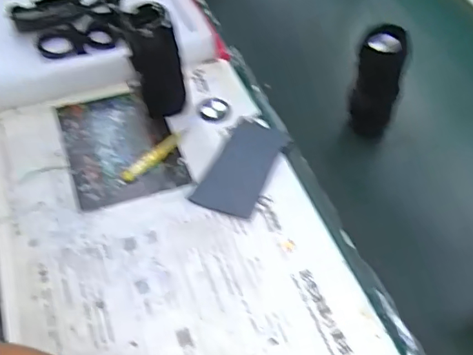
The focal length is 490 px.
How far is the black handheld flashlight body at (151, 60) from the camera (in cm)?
65.0
